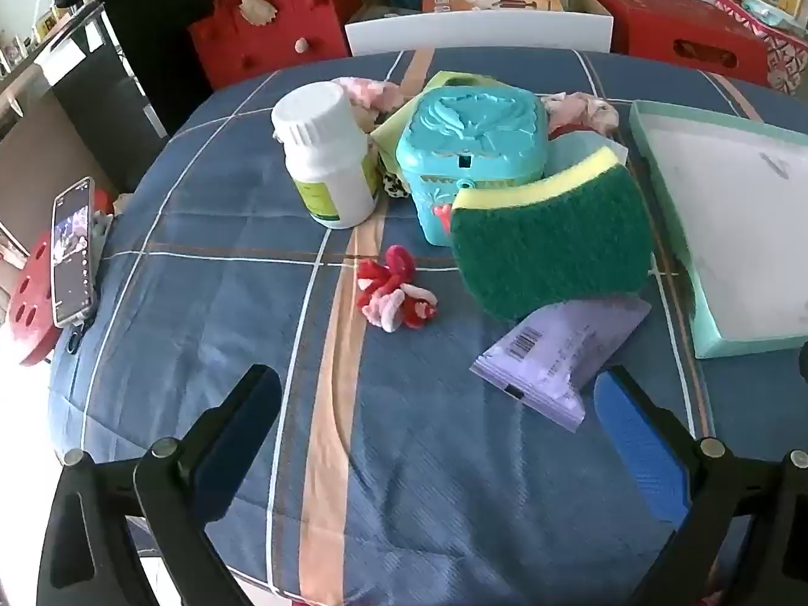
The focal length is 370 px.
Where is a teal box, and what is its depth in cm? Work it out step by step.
Position in the image: (465, 137)
Opposite edges: (405, 180), (547, 128)
Apparent size = sqrt((547 - 405)^2 + (180 - 128)^2) = 151 px
True size: about 8.3 cm
Distance from the camera = focal length * true size / apparent size = 370 * 8.3 / 151 = 20.3 cm
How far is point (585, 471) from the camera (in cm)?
15.8
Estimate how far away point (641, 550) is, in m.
0.125
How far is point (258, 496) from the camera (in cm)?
16.5
